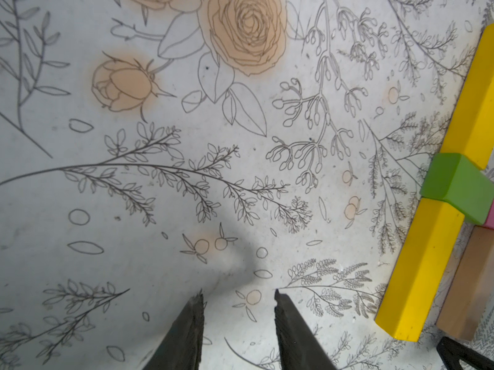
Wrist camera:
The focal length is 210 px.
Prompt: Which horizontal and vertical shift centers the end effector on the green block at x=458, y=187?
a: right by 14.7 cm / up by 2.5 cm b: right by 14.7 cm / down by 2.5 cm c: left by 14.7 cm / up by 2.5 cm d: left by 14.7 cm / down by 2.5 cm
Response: a

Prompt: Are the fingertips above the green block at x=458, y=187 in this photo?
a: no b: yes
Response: a

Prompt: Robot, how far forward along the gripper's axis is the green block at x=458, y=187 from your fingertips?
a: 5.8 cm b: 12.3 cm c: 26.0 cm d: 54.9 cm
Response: a

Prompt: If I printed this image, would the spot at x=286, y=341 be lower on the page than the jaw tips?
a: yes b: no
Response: a

